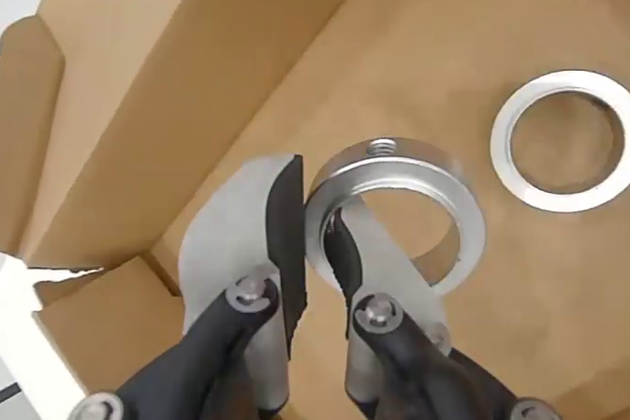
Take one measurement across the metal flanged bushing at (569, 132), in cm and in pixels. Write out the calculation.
True size ≈ 4.9 cm
Opposite edges: (569, 70), (569, 212)
Size in pixels = 212 - 70 = 142 px
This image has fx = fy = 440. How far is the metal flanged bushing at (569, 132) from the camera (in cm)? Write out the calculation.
Depth = focal length * true size / size in pixels = 440 * 4.9 / 142 = 15.2 cm
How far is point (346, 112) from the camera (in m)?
0.197
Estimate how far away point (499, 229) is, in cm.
17.7
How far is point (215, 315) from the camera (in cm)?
8.2
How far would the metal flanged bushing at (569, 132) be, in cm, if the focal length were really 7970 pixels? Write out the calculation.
Depth = focal length * true size / size in pixels = 7970 * 4.9 / 142 = 275.0 cm
